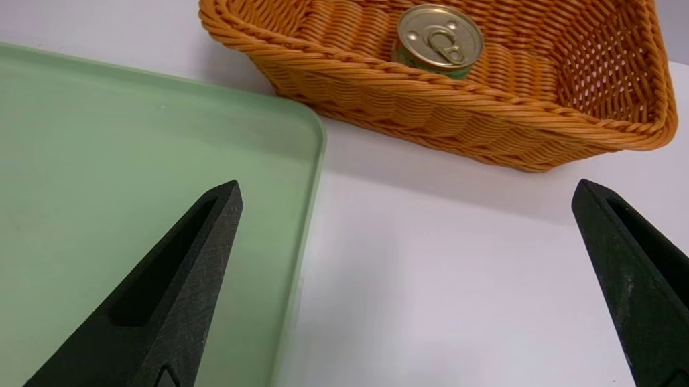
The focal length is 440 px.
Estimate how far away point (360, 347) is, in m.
0.254
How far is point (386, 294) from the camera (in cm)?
27.2
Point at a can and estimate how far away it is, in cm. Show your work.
Pixel: (440, 38)
Edges: (396, 27), (482, 51)
Span in the image = sqrt((482 - 396)^2 + (51 - 27)^2) = 89 px
Physical span: about 6.6 cm
Distance from the camera = focal length * physical span / span in the image = 440 * 6.6 / 89 = 32.6 cm
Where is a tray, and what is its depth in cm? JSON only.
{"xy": [86, 145], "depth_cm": 28.8}
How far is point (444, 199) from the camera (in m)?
0.314
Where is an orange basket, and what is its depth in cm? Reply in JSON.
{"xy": [562, 71], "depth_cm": 37.3}
